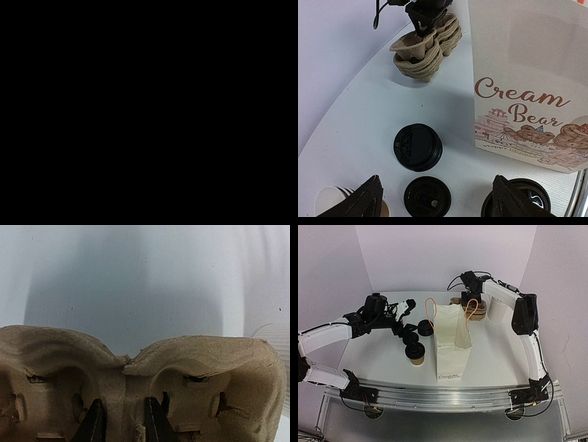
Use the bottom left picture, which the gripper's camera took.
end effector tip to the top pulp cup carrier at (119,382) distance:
21 mm
